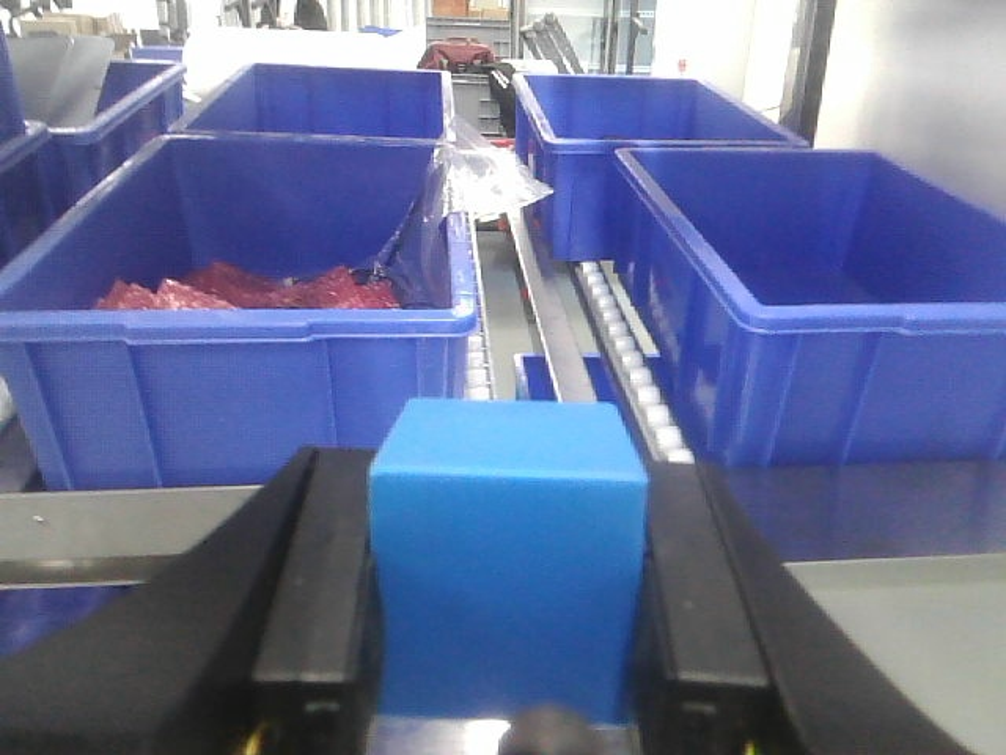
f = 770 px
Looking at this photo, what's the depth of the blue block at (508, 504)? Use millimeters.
91
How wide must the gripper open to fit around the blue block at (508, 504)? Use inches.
1.3
